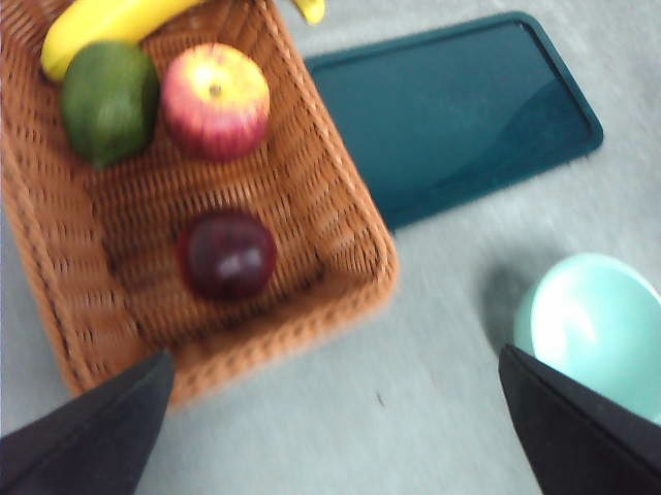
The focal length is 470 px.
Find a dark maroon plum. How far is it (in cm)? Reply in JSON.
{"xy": [225, 255], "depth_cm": 26.8}
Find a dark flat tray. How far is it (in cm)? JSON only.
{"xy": [449, 108], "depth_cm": 42.0}
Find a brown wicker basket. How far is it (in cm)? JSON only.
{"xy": [341, 206], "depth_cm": 31.4}
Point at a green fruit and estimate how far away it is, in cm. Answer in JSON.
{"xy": [108, 101], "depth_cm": 28.6}
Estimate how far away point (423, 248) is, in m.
0.375
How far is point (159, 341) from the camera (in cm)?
29.9
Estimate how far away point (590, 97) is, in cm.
46.8
